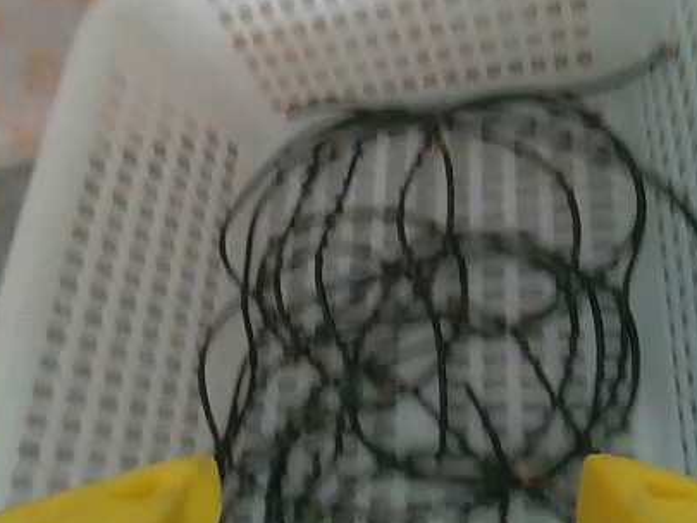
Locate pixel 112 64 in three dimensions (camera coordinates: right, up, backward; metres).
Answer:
(-0.102, 0.085, -0.295)

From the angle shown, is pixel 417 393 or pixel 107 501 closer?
pixel 107 501

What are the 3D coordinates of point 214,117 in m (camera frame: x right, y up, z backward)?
(-0.066, 0.071, -0.334)

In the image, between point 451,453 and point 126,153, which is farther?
point 126,153

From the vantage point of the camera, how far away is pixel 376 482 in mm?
276

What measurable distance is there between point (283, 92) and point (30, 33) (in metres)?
0.146

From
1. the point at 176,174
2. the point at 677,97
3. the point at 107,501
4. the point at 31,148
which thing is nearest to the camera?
the point at 107,501

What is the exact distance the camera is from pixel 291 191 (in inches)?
13.52

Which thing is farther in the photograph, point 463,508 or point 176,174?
point 176,174

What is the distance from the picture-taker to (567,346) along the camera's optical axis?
0.264m

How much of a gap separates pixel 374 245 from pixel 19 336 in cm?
14.8

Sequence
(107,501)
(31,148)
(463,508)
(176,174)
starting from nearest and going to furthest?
(107,501) < (463,508) < (176,174) < (31,148)

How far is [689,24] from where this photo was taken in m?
0.215

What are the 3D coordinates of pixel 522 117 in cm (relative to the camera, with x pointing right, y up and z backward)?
(8.0, 6.6, -30.4)

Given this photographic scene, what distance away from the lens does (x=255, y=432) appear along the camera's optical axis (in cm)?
30.2

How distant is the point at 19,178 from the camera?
0.444m

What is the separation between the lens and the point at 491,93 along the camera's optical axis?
0.309 meters

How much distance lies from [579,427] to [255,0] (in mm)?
224

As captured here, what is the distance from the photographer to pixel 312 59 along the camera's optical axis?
1.053 ft

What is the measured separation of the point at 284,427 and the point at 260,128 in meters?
0.153

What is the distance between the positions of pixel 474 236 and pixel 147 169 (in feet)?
0.485

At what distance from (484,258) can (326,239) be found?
78 millimetres

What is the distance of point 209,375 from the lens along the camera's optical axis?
12.28 inches
